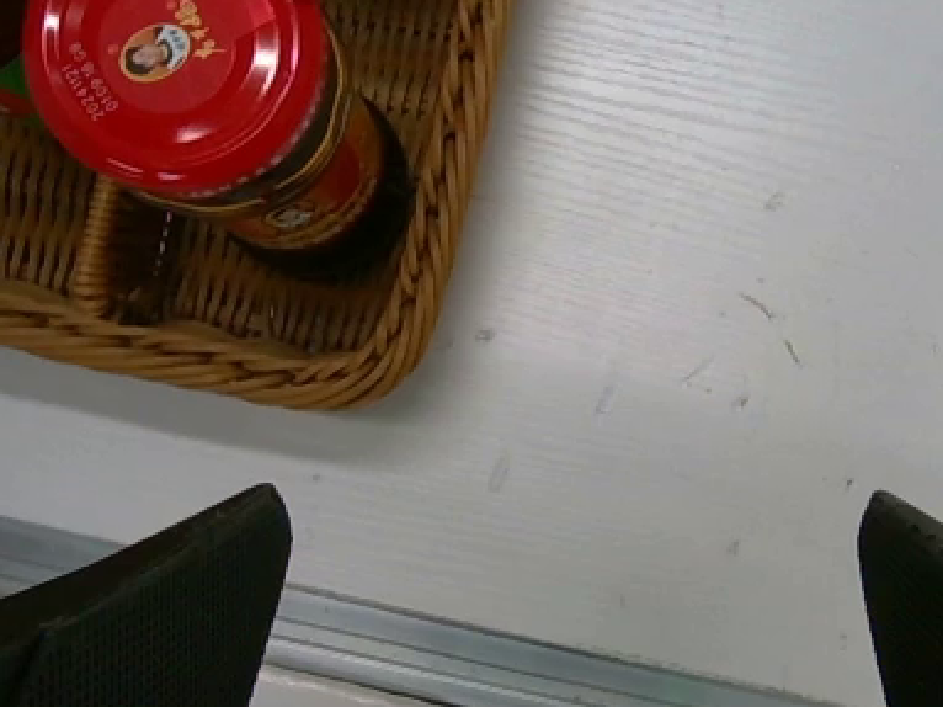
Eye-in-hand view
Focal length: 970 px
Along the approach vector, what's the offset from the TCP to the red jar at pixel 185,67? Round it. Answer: about 11 centimeters
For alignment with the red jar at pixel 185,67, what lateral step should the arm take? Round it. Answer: left: 9 centimeters
